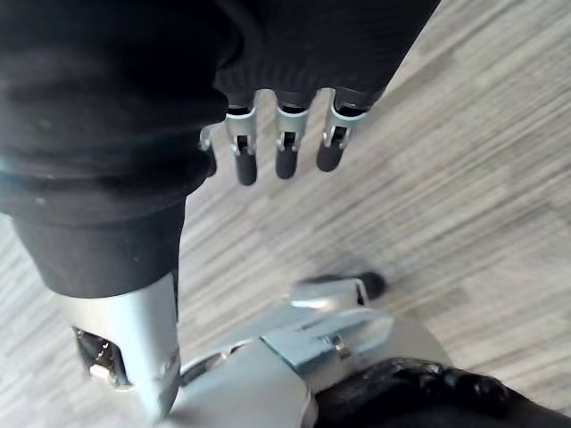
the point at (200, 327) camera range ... 68.4cm
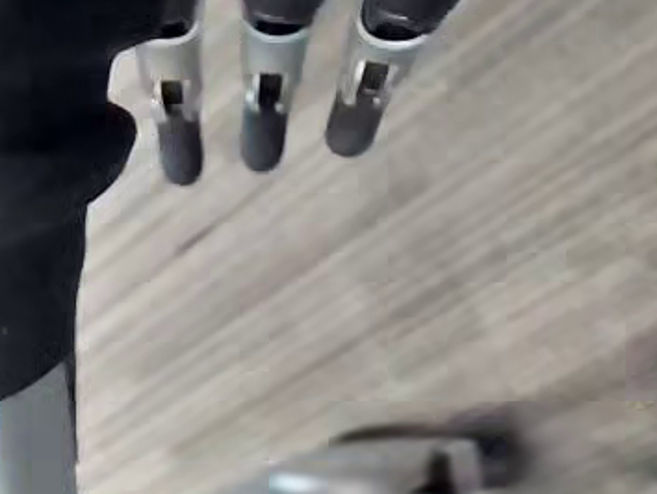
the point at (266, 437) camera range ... 62.2cm
